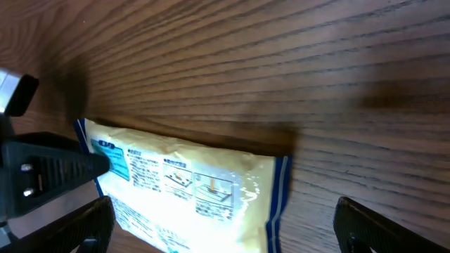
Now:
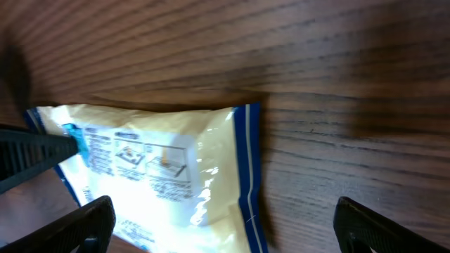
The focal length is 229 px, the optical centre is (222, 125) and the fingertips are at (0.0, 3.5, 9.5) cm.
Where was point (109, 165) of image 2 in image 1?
[156, 182]
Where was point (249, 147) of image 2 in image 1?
[282, 186]
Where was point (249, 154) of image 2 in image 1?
[280, 191]
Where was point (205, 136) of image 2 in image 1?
[250, 175]
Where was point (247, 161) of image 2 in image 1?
[277, 196]
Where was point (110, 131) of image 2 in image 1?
[157, 157]
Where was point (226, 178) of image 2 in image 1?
[261, 207]
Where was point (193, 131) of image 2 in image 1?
[239, 169]
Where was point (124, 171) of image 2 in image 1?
[173, 189]
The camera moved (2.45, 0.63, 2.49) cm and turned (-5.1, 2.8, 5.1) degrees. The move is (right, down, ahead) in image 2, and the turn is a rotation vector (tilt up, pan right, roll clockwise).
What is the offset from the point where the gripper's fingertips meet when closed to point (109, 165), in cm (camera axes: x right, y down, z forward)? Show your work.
Same point in image 1: (156, 182)
Lens distortion: small
Corrected for the turn = (156, 182) rotated by (5.1, -2.8, -5.1) degrees = (150, 168)
Shift in x = 150 - 109 = 41 px
Pixels from centre = 150 - 222 = -72 px
Depth = (focal length * move right - pixels from centre * move ahead) / shift = (229 * 2.45 - (-72) * 2.49) / 41 = (561.05 - (-179.28)) / 41 = 740.33 / 41 = 18.1 cm
Right of the camera = (x - centre x) * depth / focal length = (109 - 222) * 18.1 / 229 = -8.9 cm
Down from the camera = (y - centre y) * depth / focal length = (165 - 125) * 18.1 / 229 = 3.2 cm
From the fingertips = (right, down, depth) - fingertips = (-8.9, 3.2, 18.1) - (0.0, 3.5, 9.5) = (-8.9, -0.3, 8.6) cm
Between the fingers? no
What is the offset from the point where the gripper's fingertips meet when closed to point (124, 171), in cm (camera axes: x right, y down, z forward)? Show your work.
Same point in image 1: (173, 189)
Lens distortion: small
Corrected for the turn = (173, 189) rotated by (5.1, -2.8, -5.1) degrees = (167, 173)
Shift in x = 167 - 124 = 43 px
Pixels from centre = 167 - 222 = -55 px
Depth = (focal length * move right - pixels from centre * move ahead) / shift = (229 * 2.45 - (-55) * 2.49) / 43 = (561.05 - (-136.95)) / 43 = 698 / 43 = 16.2 cm
Right of the camera = (x - centre x) * depth / focal length = (124 - 222) * 16.2 / 229 = -6.9 cm
Down from the camera = (y - centre y) * depth / focal length = (171 - 125) * 16.2 / 229 = 3.3 cm
From the fingertips = (right, down, depth) - fingertips = (-6.9, 3.3, 16.2) - (0.0, 3.5, 9.5) = (-6.9, -0.2, 6.7) cm
Between the fingers? no
